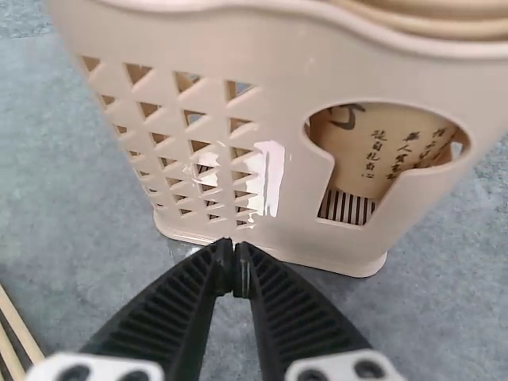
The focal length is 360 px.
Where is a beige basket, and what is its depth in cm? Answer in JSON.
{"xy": [225, 159], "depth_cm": 13.9}
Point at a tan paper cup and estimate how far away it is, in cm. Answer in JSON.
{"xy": [376, 140], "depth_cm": 11.7}
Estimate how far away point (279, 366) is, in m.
0.077
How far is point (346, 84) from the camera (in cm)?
9.4
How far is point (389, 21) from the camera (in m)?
0.079
